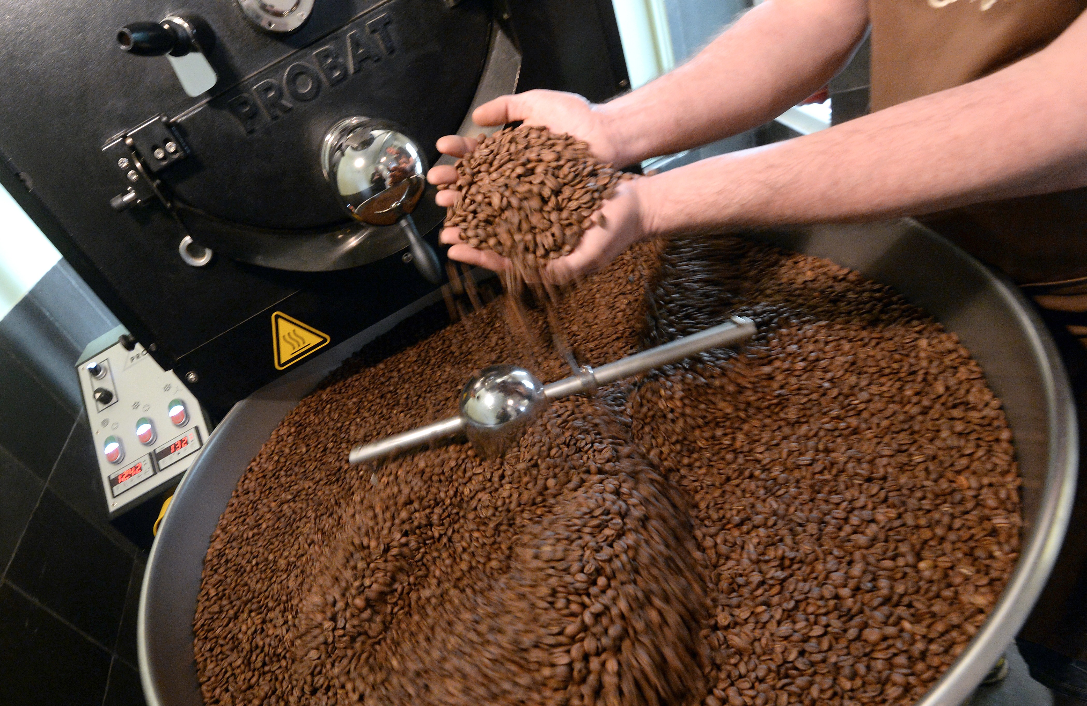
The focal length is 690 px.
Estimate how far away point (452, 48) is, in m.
0.780
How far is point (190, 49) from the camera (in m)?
0.655
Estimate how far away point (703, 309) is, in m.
0.857
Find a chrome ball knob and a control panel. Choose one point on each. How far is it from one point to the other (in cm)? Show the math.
Chrome ball knob: pixel (379, 180), depth ≈ 72.8 cm
Control panel: pixel (137, 420), depth ≈ 91.7 cm
Offset in the image plane ≈ 45.6 cm
Depth offset = 91.7 − 72.8 = 18.9 cm
Straight-line distance = √(offset in the image plane² + depth offset²) = √(45.6² + 18.9²) = 49.4 cm
